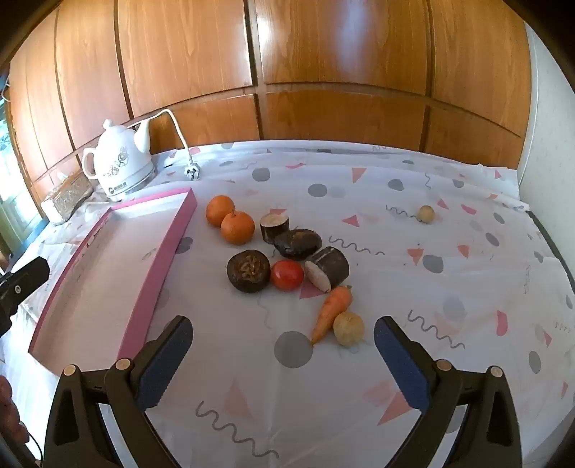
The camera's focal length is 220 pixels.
nearer item, the pale round fruit at pixel (349, 328) vs the spot at (369, 239) = the pale round fruit at pixel (349, 328)
shallow pink box (x, y) = (173, 241)
depth at the spot at (209, 413) = 12.4 cm
pixel of the red tomato = (286, 274)
distance from camera to the spot at (382, 120) = 39.4 cm
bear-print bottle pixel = not found
d(the carrot at pixel (332, 312), the spot at (376, 416)) = 9.3 cm
